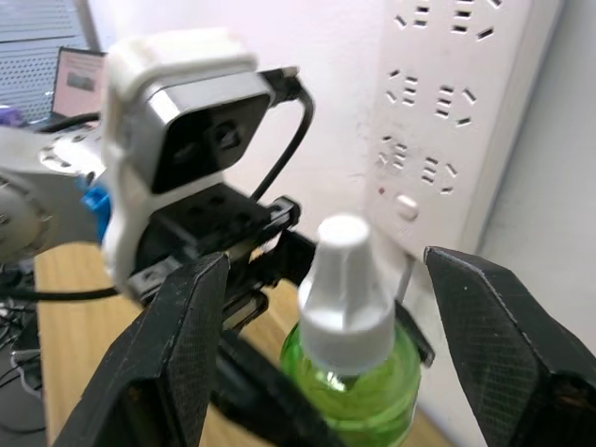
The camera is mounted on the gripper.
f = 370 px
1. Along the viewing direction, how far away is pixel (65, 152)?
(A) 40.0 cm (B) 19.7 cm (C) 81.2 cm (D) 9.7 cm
(B) 19.7 cm
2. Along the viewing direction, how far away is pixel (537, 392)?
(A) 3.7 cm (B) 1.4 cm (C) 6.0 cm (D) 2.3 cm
(C) 6.0 cm
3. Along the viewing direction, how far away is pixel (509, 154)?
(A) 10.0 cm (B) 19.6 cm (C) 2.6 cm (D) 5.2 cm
(B) 19.6 cm
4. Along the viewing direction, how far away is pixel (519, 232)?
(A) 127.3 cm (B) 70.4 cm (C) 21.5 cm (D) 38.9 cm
(C) 21.5 cm
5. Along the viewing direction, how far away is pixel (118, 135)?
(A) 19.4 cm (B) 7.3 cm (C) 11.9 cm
(C) 11.9 cm
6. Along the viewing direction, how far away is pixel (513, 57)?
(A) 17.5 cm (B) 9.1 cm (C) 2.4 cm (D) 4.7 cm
(A) 17.5 cm
